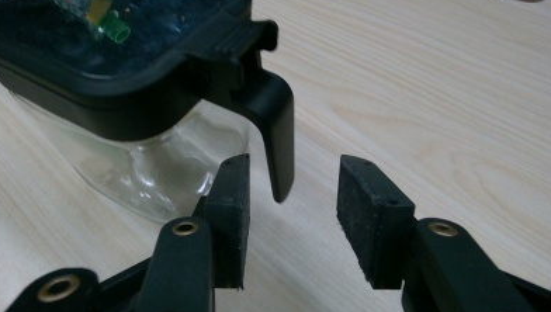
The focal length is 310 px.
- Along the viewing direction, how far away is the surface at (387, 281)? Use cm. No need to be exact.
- 8 centimetres
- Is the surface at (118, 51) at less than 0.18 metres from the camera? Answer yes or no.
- yes
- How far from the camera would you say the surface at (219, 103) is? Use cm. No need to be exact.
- 10 centimetres
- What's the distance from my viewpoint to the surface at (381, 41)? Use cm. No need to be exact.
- 25 centimetres
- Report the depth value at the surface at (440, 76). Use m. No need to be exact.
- 0.23 metres
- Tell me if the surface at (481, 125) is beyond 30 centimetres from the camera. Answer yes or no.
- no
